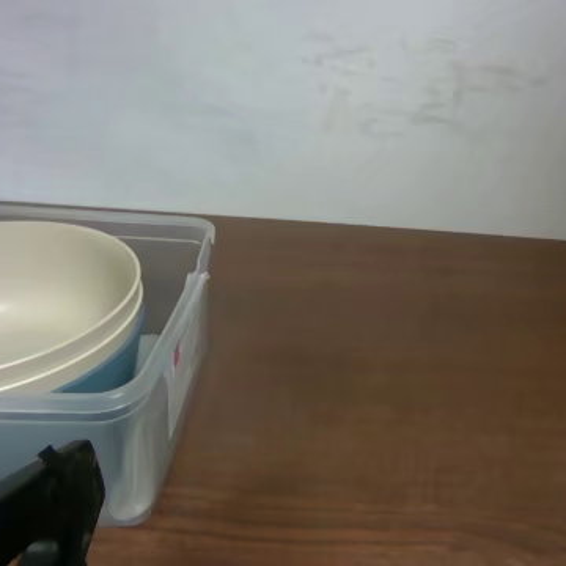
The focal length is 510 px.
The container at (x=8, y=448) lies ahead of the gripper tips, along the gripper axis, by 3.7 in.
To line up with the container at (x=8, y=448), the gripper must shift left.
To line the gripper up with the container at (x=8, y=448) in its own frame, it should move 5.8 in to the left and 3.3 in down.
